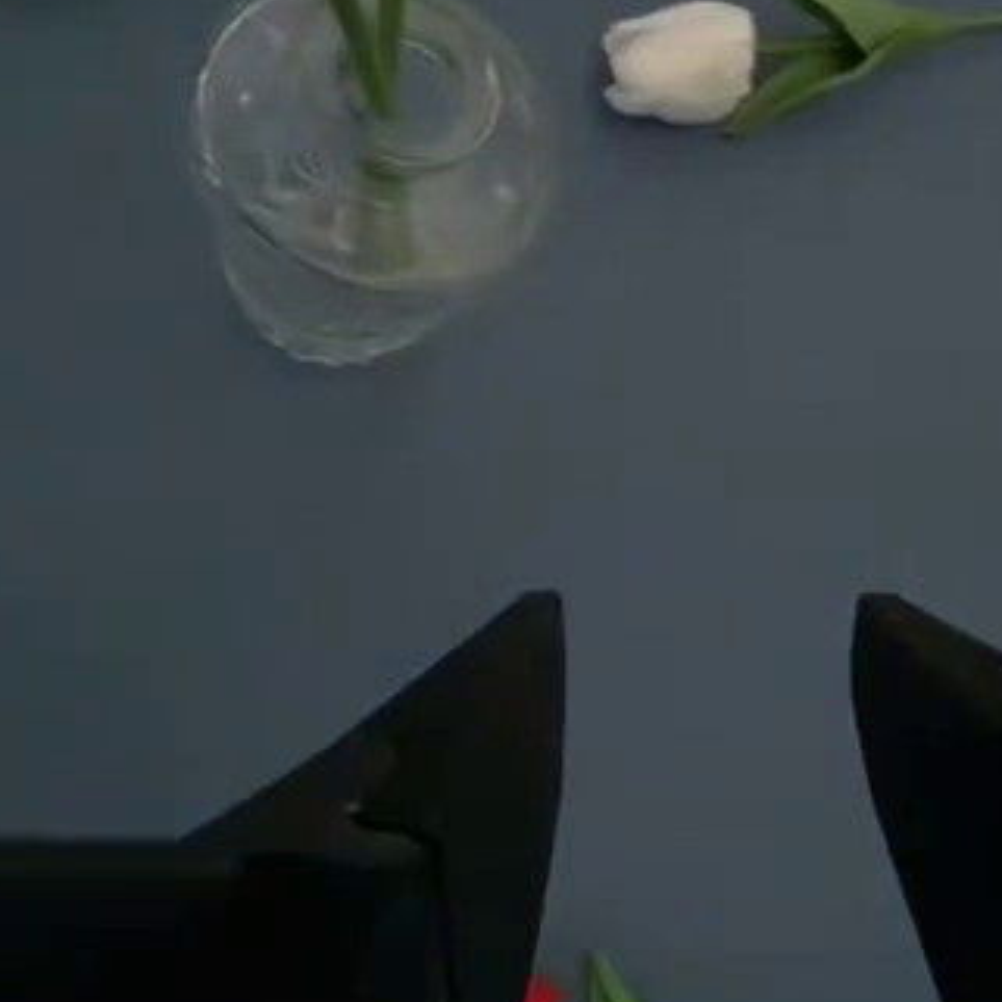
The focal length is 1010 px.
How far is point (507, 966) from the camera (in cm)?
7.7
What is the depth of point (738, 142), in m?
0.316
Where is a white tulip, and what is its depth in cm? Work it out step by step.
Position in the image: (682, 63)
Opposite edges: (607, 62), (753, 62)
Size in the image = 753 - 607 = 146 px
Actual size ~ 4.3 cm
Distance = focal length * actual size / size in the image = 1010 * 4.3 / 146 = 29.7 cm
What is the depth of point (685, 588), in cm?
28.4
